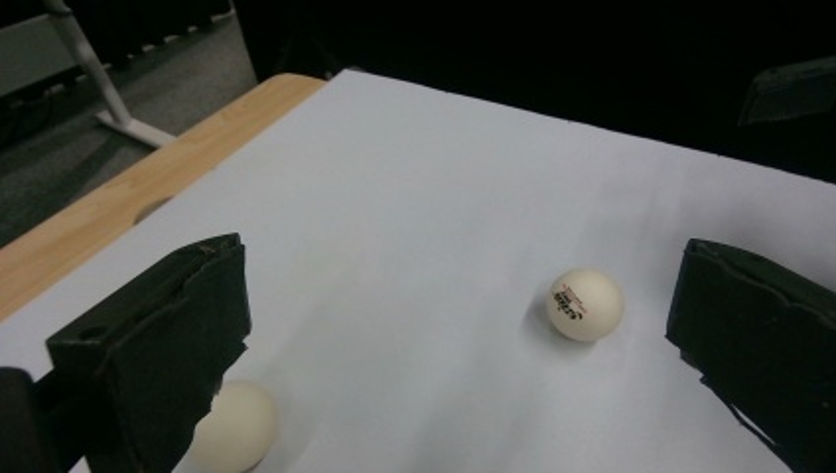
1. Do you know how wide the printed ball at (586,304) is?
About 3.7 cm
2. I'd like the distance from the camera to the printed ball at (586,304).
About 21.6 cm
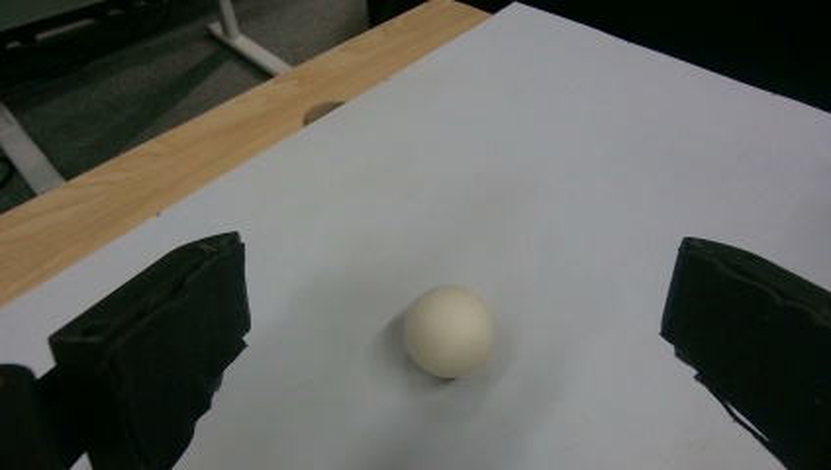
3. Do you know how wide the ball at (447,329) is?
About 3.8 cm
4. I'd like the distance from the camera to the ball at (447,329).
About 17.1 cm
